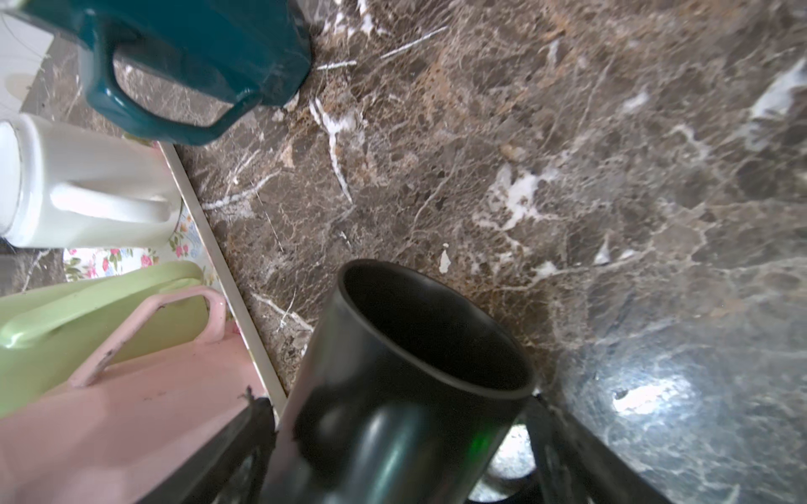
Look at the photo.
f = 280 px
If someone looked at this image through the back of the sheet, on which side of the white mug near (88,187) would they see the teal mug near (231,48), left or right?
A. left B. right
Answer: A
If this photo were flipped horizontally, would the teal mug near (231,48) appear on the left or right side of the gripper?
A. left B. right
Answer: B
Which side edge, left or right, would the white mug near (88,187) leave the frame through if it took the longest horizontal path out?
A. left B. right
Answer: B
